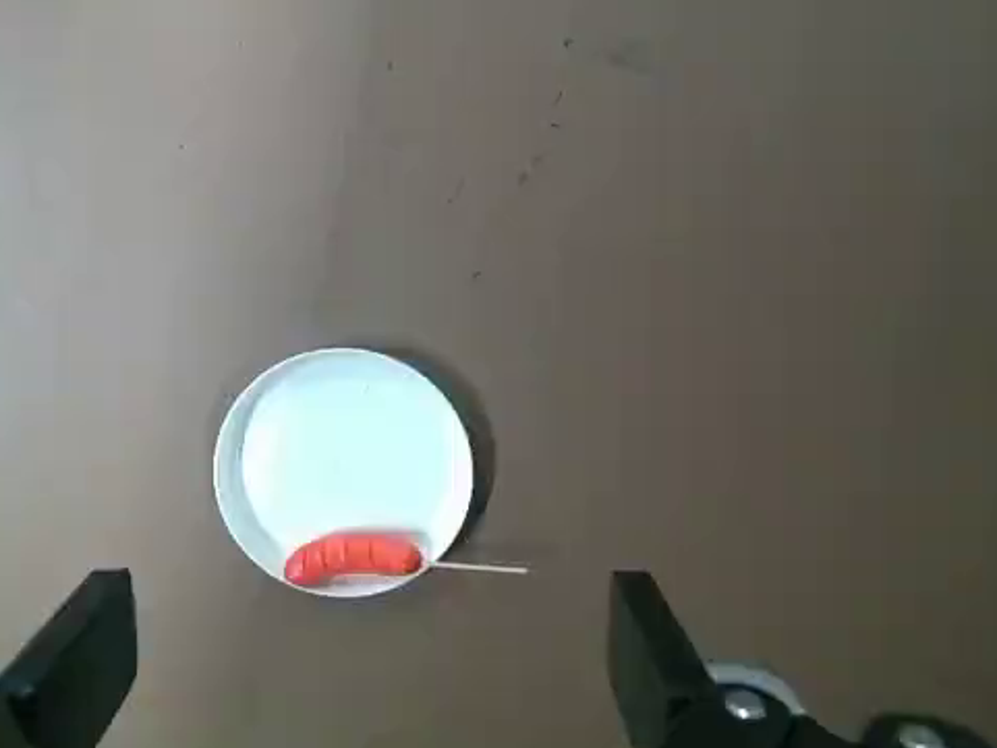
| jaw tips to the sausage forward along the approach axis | 39.5cm |
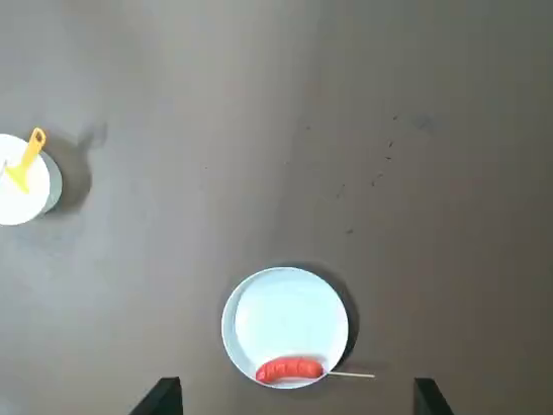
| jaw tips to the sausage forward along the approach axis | 39.4cm |
